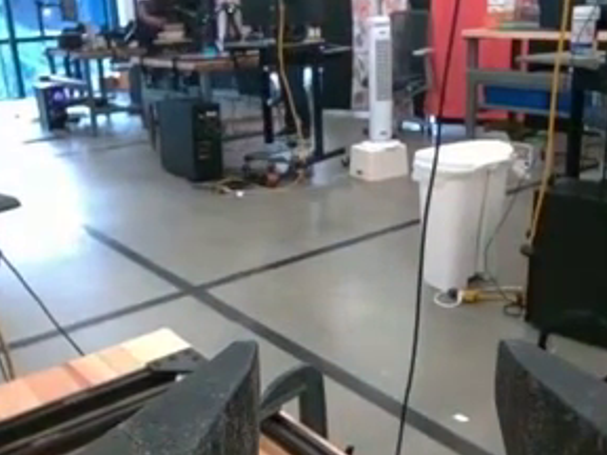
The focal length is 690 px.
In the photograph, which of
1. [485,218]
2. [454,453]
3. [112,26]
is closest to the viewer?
[454,453]

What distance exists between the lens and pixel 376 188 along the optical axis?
188.57 inches

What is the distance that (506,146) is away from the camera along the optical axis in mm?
3147

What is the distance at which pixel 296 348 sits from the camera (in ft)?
8.658

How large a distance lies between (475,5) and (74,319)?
12.335ft

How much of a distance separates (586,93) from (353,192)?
1.901m

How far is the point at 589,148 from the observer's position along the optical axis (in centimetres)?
334.3

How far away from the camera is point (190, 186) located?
5.017 m

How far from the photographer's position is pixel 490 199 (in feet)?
9.838

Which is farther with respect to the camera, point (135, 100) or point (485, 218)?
point (135, 100)

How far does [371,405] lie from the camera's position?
2.251 m

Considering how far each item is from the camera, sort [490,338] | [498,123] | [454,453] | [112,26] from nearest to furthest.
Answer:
[454,453], [490,338], [498,123], [112,26]

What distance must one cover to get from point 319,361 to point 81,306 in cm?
119.3

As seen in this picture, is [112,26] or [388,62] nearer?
[388,62]

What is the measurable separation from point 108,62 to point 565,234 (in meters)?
4.479

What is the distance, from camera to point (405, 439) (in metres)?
2.070

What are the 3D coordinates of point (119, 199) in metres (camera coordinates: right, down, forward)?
(-1.258, -0.193, 4.746)

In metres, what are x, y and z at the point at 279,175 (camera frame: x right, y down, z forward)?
(-0.170, -0.371, 4.991)

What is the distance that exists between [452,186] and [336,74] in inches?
111.97

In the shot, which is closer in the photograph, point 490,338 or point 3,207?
point 3,207

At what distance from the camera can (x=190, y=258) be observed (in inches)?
142.15

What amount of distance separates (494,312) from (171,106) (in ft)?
10.059

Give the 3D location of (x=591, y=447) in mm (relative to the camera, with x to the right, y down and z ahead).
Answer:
(32, 25, 76)
